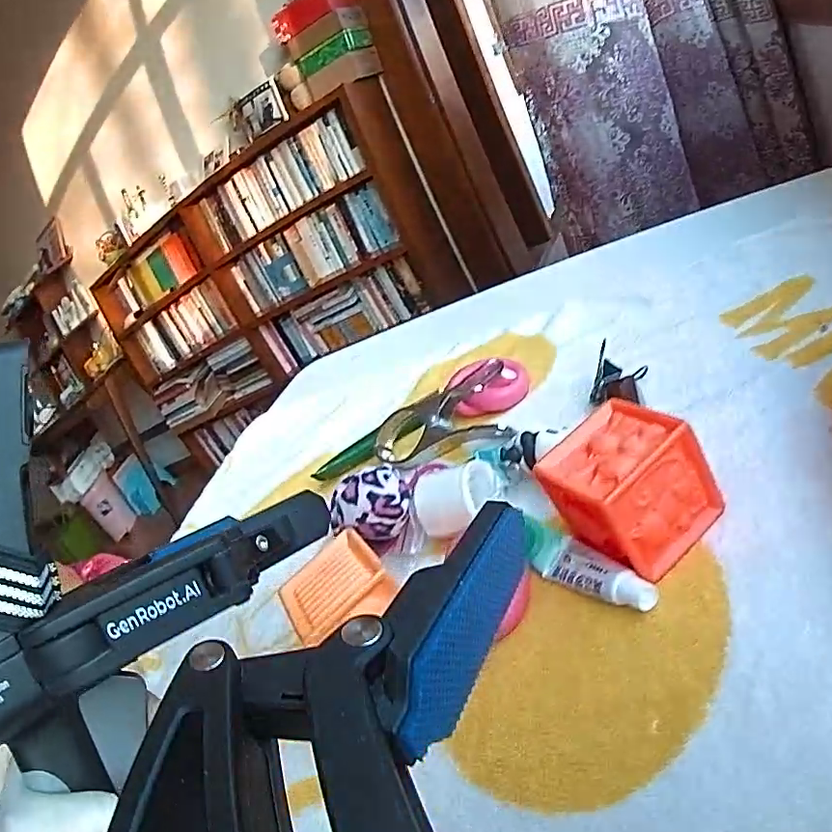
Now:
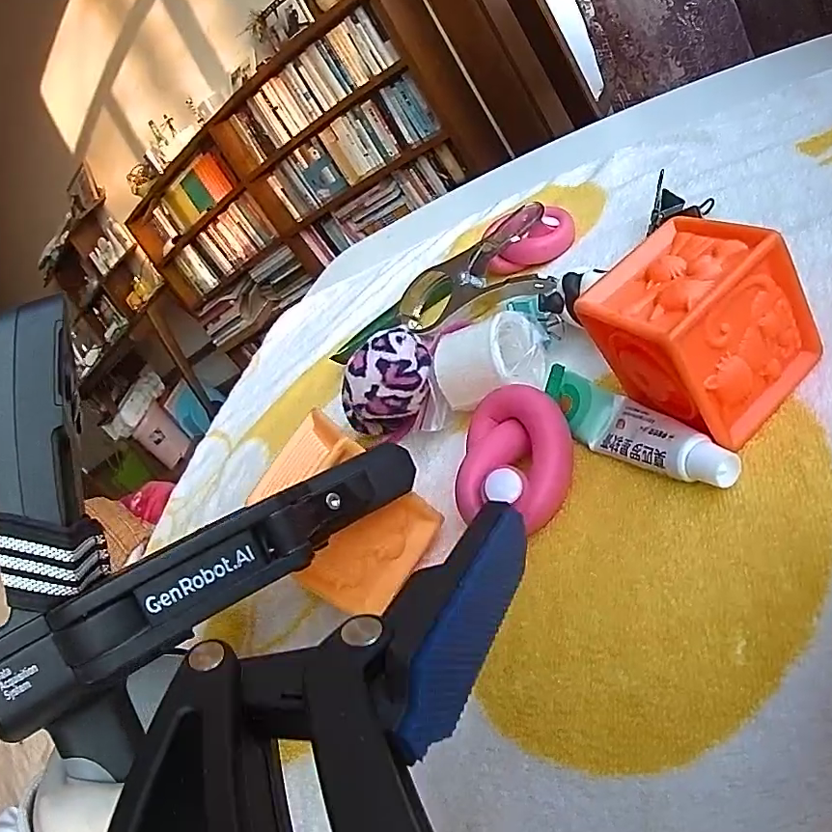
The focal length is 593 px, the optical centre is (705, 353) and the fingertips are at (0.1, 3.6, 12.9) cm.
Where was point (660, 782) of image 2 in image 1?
[596, 817]
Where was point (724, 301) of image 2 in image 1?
[646, 473]
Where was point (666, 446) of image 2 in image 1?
[602, 578]
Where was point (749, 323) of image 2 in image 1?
[665, 488]
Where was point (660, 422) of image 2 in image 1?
[598, 559]
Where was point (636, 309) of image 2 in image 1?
[580, 476]
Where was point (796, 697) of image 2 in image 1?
[696, 758]
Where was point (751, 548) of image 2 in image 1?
[663, 654]
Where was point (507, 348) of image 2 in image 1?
[475, 491]
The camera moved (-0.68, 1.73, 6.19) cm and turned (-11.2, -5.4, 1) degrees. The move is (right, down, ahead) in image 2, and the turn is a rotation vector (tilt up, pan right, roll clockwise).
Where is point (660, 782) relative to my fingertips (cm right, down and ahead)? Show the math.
Same point in image 1: (596, 817)
Lens distortion: too large to triangulate
Depth by eye ≈ 11.5 cm
Right of the camera ≈ -1.1 cm
Down from the camera ≈ 10.3 cm
From the fingertips = (right, down, depth) − fingertips = (-1.1, 10.3, 11.5) − (0.1, 3.6, 12.9) = (-1.2, 6.7, -1.4) cm
Between the fingers? no
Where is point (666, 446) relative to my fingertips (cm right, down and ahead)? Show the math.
Same point in image 1: (602, 578)
Lens distortion: small
With the camera's turn undone = (602, 578) rotated by (11.2, 5.4, -1) degrees = (665, 452)
Shift in y = 452 − 446 = 6 px, too small to triangulate
Depth by eye ≈ 18.2 cm
Right of the camera = (x − centre x) × depth ÷ focal length = (666 − 705) × 18.2 ÷ 593 = -1.2 cm
Down from the camera = (y − centre y) × depth ÷ focal length = (446 − 353) × 18.2 ÷ 593 = 2.9 cm
From the fingertips = (right, down, depth) − fingertips = (-1.2, 2.9, 18.2) − (0.1, 3.6, 12.9) = (-1.3, -0.7, 5.3) cm
Between the fingers? no
